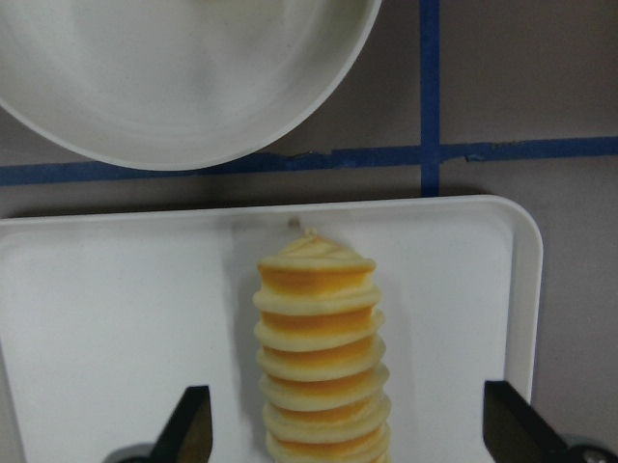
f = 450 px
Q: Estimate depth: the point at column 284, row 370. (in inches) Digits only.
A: 8.4
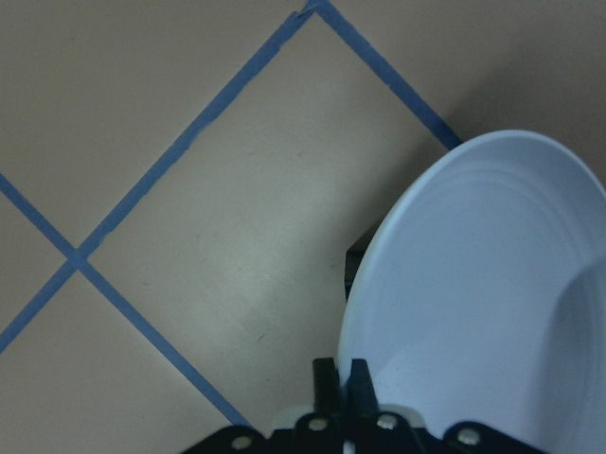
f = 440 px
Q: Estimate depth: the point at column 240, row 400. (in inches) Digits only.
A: 12.2
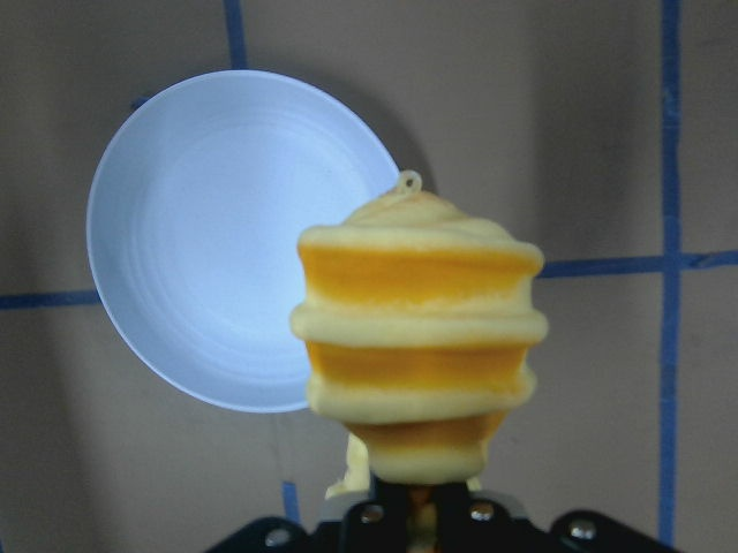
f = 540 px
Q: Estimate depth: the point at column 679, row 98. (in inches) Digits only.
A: 11.6
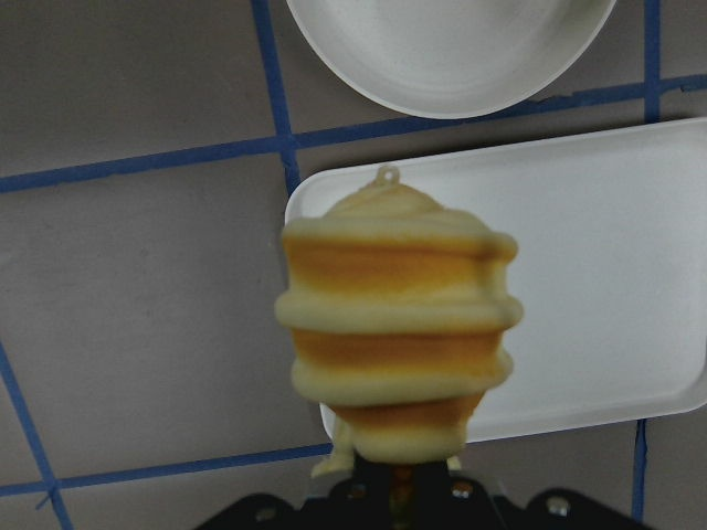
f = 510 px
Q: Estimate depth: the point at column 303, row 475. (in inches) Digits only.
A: 16.5
